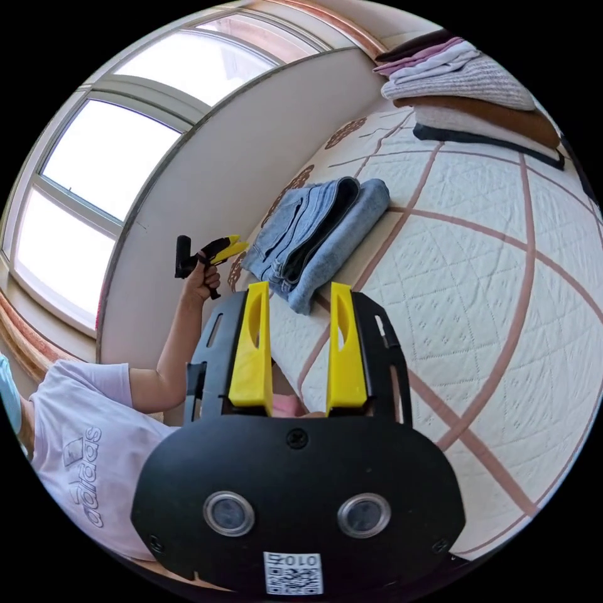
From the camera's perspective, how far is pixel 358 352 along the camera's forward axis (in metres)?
0.075

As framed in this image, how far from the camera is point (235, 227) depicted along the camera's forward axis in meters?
0.764

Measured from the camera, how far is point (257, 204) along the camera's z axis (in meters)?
0.760

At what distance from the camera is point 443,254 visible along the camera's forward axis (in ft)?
0.493

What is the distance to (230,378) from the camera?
0.066 m

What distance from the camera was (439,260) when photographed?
5.99 inches

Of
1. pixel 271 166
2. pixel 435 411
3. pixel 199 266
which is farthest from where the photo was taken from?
pixel 271 166

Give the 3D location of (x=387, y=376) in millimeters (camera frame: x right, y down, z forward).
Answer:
(36, 29, 66)

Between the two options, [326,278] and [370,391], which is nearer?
[370,391]

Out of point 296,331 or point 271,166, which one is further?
point 271,166

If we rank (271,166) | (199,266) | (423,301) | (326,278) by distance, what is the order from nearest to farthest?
1. (423,301)
2. (326,278)
3. (199,266)
4. (271,166)

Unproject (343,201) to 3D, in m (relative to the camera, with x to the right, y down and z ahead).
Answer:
(0.064, -0.164, 0.237)

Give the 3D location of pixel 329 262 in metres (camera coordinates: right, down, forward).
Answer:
(0.038, -0.063, 0.234)

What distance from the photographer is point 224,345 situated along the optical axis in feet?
0.251

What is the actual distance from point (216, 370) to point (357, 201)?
267mm

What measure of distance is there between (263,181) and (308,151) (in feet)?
1.060

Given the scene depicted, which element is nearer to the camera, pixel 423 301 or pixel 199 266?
pixel 423 301

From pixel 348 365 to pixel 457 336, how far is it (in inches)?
5.21

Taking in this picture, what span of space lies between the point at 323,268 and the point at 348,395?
0.195 m

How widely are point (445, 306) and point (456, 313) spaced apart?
0.013 meters

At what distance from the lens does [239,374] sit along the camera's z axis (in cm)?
6.7

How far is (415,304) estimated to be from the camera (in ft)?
0.524

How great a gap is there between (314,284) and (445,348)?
0.177 metres
